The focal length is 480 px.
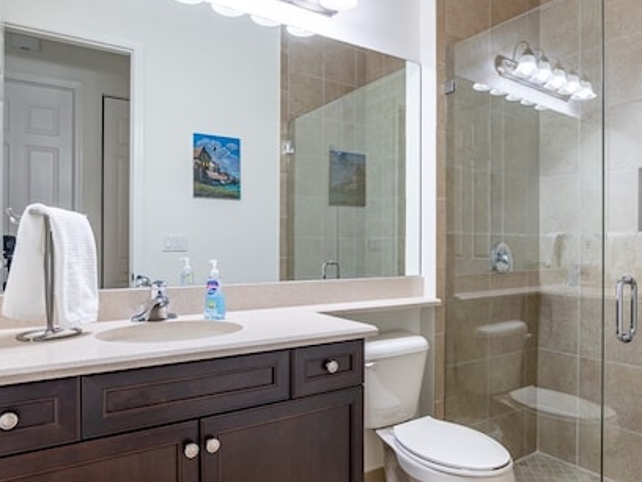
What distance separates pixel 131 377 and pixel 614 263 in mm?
2088

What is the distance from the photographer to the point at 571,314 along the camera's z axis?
7.48ft

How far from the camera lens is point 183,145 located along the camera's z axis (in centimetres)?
184

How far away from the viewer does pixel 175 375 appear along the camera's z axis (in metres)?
1.20

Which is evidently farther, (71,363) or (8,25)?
(8,25)

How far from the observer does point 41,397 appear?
1046mm

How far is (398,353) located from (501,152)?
1147 mm

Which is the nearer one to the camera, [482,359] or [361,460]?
[361,460]

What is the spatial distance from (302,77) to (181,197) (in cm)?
75

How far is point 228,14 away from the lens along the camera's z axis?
190 cm

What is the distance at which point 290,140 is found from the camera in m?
2.08

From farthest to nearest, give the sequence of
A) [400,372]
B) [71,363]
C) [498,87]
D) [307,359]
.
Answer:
[498,87] → [400,372] → [307,359] → [71,363]

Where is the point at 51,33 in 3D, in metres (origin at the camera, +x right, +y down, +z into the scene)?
(-0.87, -0.67, 1.58)

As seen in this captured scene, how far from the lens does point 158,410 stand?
3.86 feet

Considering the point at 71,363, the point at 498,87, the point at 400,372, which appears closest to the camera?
the point at 71,363

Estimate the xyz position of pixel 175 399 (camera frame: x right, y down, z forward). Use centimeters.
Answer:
(-36, 40, 120)

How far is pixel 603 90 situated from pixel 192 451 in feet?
7.45

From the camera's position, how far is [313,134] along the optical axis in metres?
2.16

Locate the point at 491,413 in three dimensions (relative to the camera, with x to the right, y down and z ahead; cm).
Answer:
(84, 85, 234)

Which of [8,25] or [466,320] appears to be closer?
[8,25]

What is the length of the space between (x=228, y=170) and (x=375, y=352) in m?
0.92

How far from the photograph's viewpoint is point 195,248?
1838 mm

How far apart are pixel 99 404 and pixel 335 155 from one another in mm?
1476
